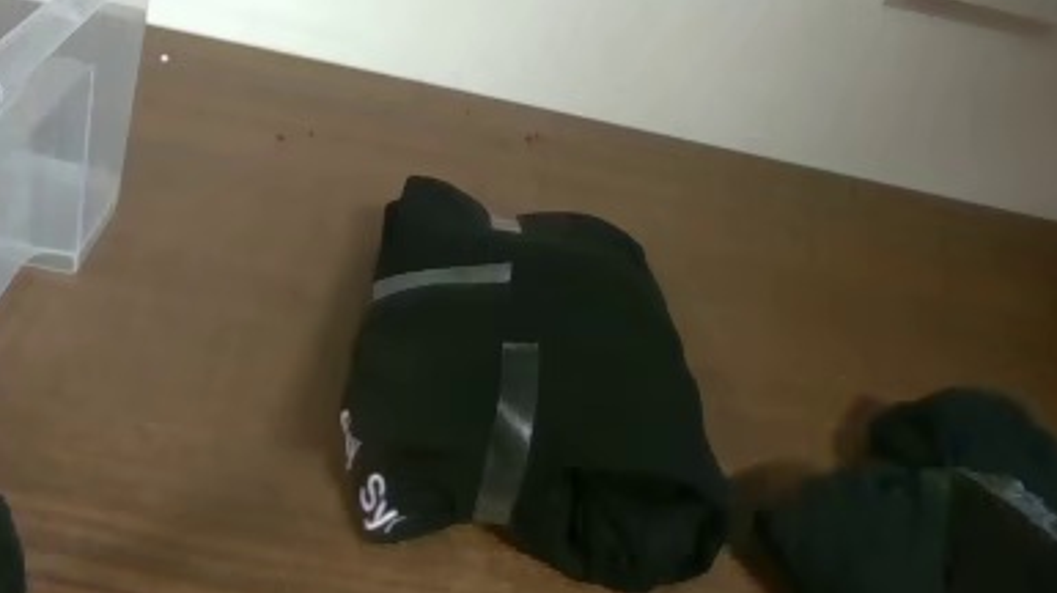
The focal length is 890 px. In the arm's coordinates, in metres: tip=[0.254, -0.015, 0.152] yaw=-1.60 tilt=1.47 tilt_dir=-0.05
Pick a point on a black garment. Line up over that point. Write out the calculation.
Black garment: pixel (624, 492)
Going straight down, the gripper lands: below the image
Error right in the image ≈ 0.089 m
Error up in the image ≈ 0.137 m
Image right, in the arm's axes = (cos(yaw), sin(yaw)) = (cos(-1.60), sin(-1.60)) = (-0.029, -1.000)
Image up, in the arm's axes = (-sin(yaw), cos(yaw)) = (1.000, -0.029)
Move = error right × image right + error up × image up = 0.089 × (-0.029, -1.000) + 0.137 × (1.000, -0.029) = (0.134, -0.093) m
New position = tip + move = (0.254, -0.015) + (0.134, -0.093) = (0.388, -0.108) m
Distance to move = √(0.134² + (-0.093)²) = 0.163 m
Already lined up (within 0.02 m)? 0.163 ≥ 0.02, so no
